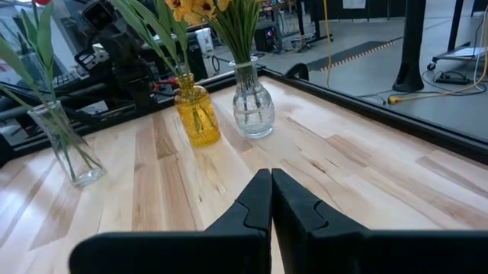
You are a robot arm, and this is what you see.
The approach-axis offset between the TCP and the green leaf at 9,56 is 0.245 m.
Aiming the end effector at the green leaf at 9,56 requires, in the camera image, a move up.
Lining my fingers up with the green leaf at 9,56 takes a sideways move of 0.326 m to the left.
The approach depth from the fingertips to the yellow vase is about 0.330 m.
The left/right displacement of the yellow vase relative to the tool tip is 0.107 m to the left.
